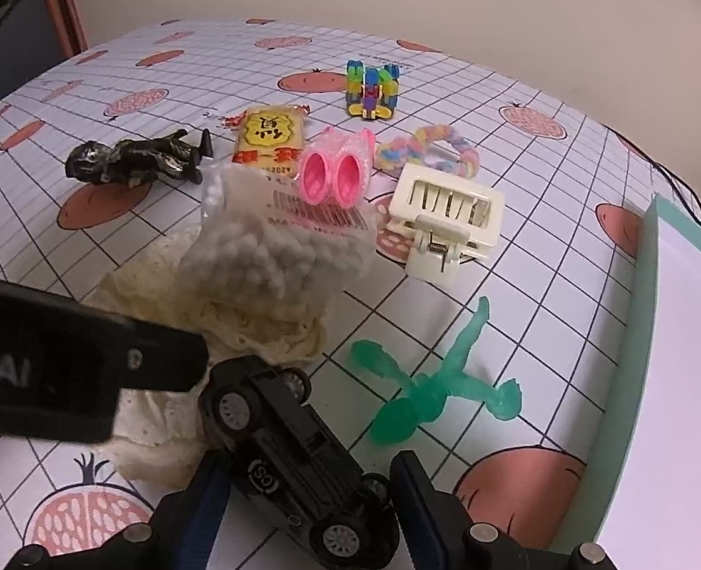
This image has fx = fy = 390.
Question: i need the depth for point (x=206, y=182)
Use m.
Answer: 0.144 m

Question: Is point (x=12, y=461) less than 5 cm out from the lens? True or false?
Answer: false

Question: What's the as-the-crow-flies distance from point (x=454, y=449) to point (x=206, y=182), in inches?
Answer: 5.5 in

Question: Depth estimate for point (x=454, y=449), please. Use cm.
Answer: 12.5 cm

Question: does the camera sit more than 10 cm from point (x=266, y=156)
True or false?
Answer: true

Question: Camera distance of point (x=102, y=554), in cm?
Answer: 5.0 cm

